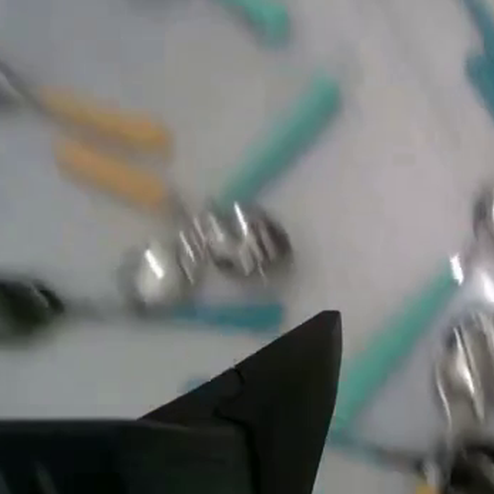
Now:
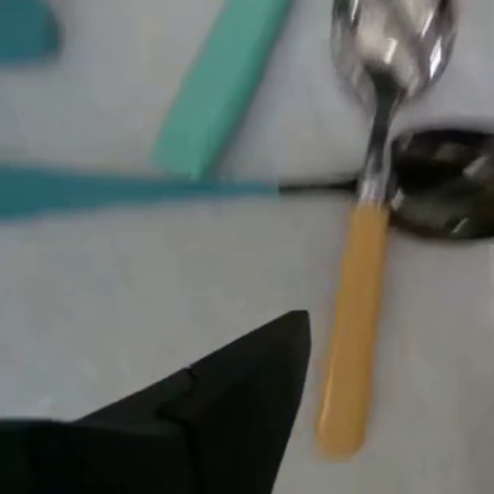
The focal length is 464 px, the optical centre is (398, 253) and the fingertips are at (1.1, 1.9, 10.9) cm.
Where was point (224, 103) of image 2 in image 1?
[362, 385]
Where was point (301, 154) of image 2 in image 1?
[395, 429]
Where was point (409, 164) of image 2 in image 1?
[458, 469]
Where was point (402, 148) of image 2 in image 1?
[463, 456]
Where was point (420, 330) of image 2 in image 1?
out of view
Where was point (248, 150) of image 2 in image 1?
[369, 415]
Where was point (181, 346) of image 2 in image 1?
out of view
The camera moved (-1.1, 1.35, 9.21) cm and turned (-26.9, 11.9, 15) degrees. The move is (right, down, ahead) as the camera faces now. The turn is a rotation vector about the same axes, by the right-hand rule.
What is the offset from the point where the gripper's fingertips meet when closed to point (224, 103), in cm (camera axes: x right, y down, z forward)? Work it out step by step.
Same point in image 1: (362, 385)
Lens distortion: small
Without the rotation = (362, 385) rotated by (26.9, -11.9, -15) degrees = (271, 183)
Shift in y = 183 − 103 = 80 px
Pixels from centre = 183 − 253 = -70 px
Depth = (focal length × move down − pixels from centre × move ahead) ÷ shift = (464 × 1.35 − (-70) × 9.21) ÷ 80 = (626.4 − (-644.7)) ÷ 80 = 1271.1 ÷ 80 = 15.9 cm
Right of the camera = (x − centre x) × depth ÷ focal length = (224 − 398) × 15.9 ÷ 464 = -6.0 cm
Down from the camera = (y − centre y) × depth ÷ focal length = (103 − 253) × 15.9 ÷ 464 = -5.1 cm
Offset = (right, down, depth) − fingertips = (-6.0, -5.1, 15.9) − (1.1, 1.9, 10.9) = (-7.1, -7.0, 5.0) cm
Between the fingers? no
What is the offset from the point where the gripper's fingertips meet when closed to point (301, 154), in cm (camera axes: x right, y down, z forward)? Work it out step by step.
Same point in image 1: (395, 429)
Lens distortion: small
Without the rotation = (395, 429) rotated by (26.9, -11.9, -15) degrees = (316, 213)
Shift in y = 213 − 154 = 59 px
Pixels from centre = 213 − 253 = -40 px
Depth = (focal length × move down − pixels from centre × move ahead) ÷ shift = (464 × 1.35 − (-40) × 9.21) ÷ 59 = (626.4 − (-368.4)) ÷ 59 = 994.8 ÷ 59 = 16.9 cm
Right of the camera = (x − centre x) × depth ÷ focal length = (301 − 398) × 16.9 ÷ 464 = -3.5 cm
Down from the camera = (y − centre y) × depth ÷ focal length = (154 − 253) × 16.9 ÷ 464 = -3.6 cm
Offset = (right, down, depth) − fingertips = (-3.5, -3.6, 16.9) − (1.1, 1.9, 10.9) = (-4.6, -5.5, 6.0) cm
Between the fingers? no
